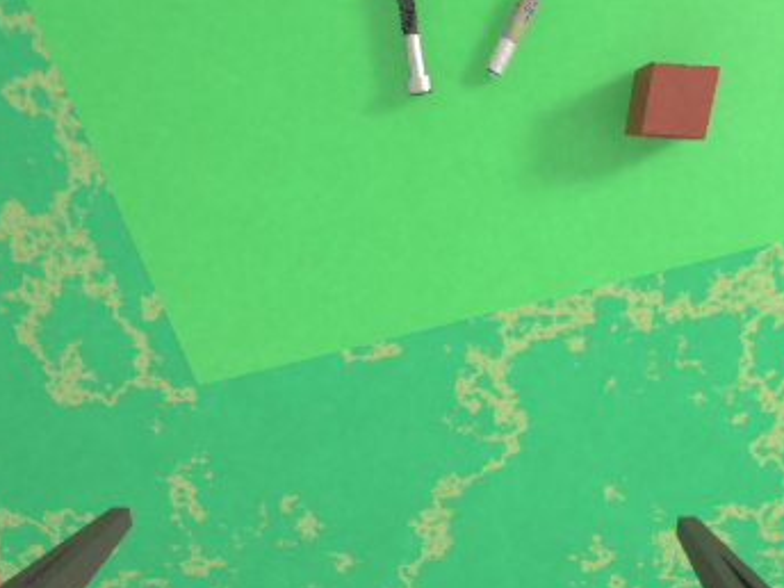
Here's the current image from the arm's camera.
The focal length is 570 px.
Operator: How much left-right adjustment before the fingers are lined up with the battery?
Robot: 4.0 centimeters right, approximately.
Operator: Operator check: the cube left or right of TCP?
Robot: Right!
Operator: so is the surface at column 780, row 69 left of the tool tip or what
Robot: no
